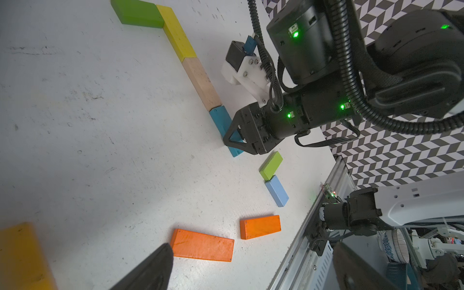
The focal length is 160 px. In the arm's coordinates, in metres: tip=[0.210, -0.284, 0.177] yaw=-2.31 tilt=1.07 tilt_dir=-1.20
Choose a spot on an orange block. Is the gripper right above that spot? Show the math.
Orange block: pixel (194, 245)
Where the gripper would land: (166, 240)
Offset right in the image: about 0.032 m
Offset up in the image: about -0.006 m
Image right, in the arm's axes = (cos(yaw), sin(yaw)) = (cos(-2.31), sin(-2.31)) = (-0.674, -0.739)
Image up, in the arm's axes = (-sin(yaw), cos(yaw)) = (0.739, -0.674)
Move = offset right * image right + offset up * image up = 0.032 * (-0.674, -0.739) + (-0.006) * (0.739, -0.674) = (-0.026, -0.020) m
Target = tip + move = (0.210, -0.284) + (-0.026, -0.020) = (0.184, -0.304) m
Distance to move = sqrt((-0.026)^2 + (-0.020)^2) = 0.033 m
Lined up (within 0.02 m)? 0.033 >= 0.02, so no
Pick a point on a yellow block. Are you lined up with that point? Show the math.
Yellow block: pixel (174, 32)
Where the gripper would land: (166, 240)
Offset right in the image: about -0.053 m, ignoring height (the point only appears right of the landing spot because of the viewpoint)
Offset up in the image: about 0.305 m
Image right, in the arm's axes = (cos(yaw), sin(yaw)) = (cos(-2.31), sin(-2.31)) = (-0.674, -0.739)
Image up, in the arm's axes = (-sin(yaw), cos(yaw)) = (0.739, -0.674)
Move = offset right * image right + offset up * image up = -0.053 * (-0.674, -0.739) + 0.305 * (0.739, -0.674) = (0.261, -0.166) m
Target = tip + move = (0.210, -0.284) + (0.261, -0.166) = (0.471, -0.450) m
Distance to move = sqrt(0.261^2 + (-0.166)^2) = 0.309 m
Lined up (within 0.02 m)? 0.309 >= 0.02, so no
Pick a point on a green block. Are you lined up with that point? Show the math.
Green block: pixel (136, 12)
Where the gripper would land: (166, 240)
Offset right in the image: about -0.108 m
Offset up in the image: about 0.289 m
Image right, in the arm's axes = (cos(yaw), sin(yaw)) = (cos(-2.31), sin(-2.31)) = (-0.674, -0.739)
Image up, in the arm's axes = (-sin(yaw), cos(yaw)) = (0.739, -0.674)
Move = offset right * image right + offset up * image up = -0.108 * (-0.674, -0.739) + 0.289 * (0.739, -0.674) = (0.286, -0.115) m
Target = tip + move = (0.210, -0.284) + (0.286, -0.115) = (0.496, -0.399) m
Distance to move = sqrt(0.286^2 + (-0.115)^2) = 0.308 m
Lined up (within 0.02 m)? 0.308 >= 0.02, so no
